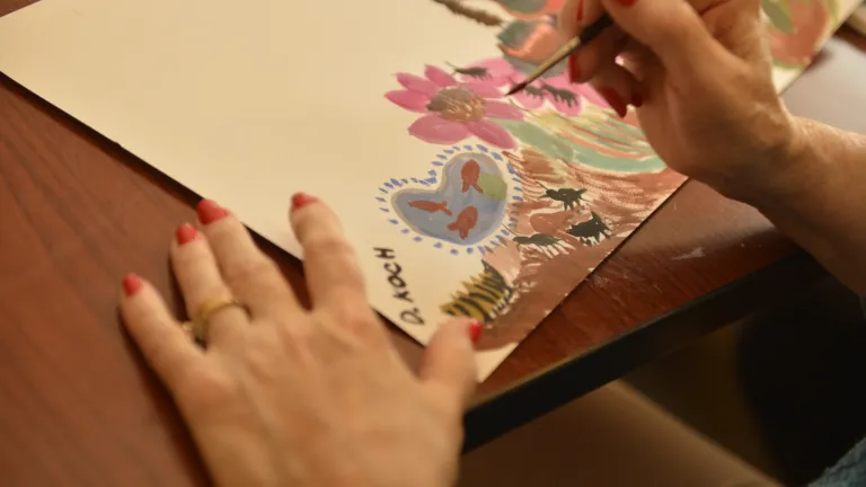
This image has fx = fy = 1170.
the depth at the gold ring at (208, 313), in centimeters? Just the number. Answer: 40.2
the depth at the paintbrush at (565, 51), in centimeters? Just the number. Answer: 48.8
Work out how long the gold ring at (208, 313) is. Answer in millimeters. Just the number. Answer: 20
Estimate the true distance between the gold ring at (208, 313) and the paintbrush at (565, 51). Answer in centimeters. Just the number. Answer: 18.9
